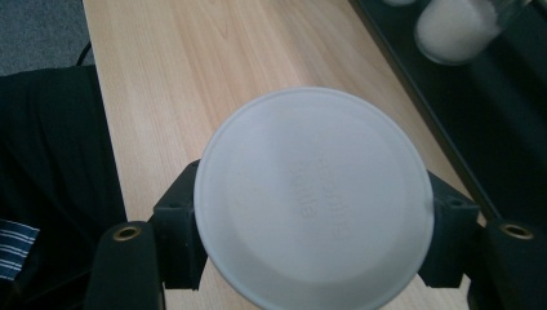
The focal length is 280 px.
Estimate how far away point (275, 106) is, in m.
0.08
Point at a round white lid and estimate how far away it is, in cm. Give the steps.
Pixel: (314, 196)
Edges: (195, 198), (431, 198)
Size in pixels = 431 - 195 = 236 px
True size ~ 6.3 cm
Distance from the camera = focal length * true size / size in pixels = 280 * 6.3 / 236 = 7.5 cm
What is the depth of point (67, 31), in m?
1.07
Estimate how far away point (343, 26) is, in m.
0.32
